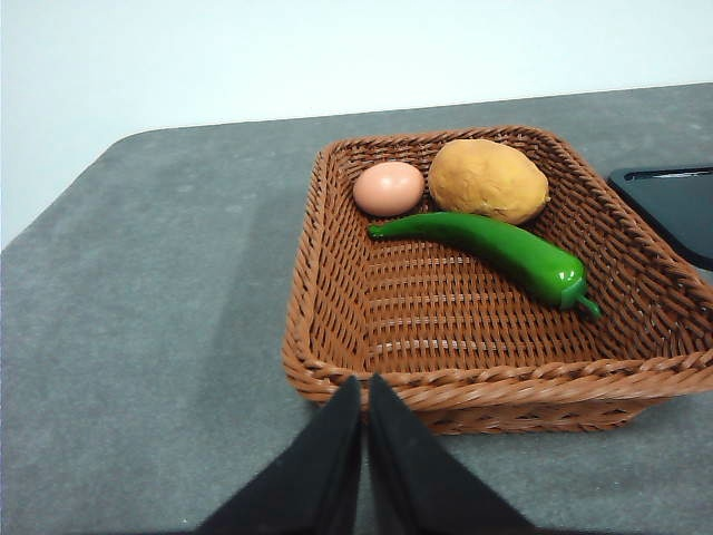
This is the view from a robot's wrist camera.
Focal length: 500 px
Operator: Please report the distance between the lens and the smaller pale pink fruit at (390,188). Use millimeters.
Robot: Estimated at 397 mm.
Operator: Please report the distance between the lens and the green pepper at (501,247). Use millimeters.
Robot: Estimated at 320 mm.
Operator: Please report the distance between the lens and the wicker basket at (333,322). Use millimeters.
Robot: Estimated at 265 mm.
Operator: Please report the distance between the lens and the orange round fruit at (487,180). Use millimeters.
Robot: Estimated at 359 mm.
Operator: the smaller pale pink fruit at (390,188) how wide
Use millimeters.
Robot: That'd be about 56 mm.
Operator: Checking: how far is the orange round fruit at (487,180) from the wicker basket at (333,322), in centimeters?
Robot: Around 17 cm, point to point.
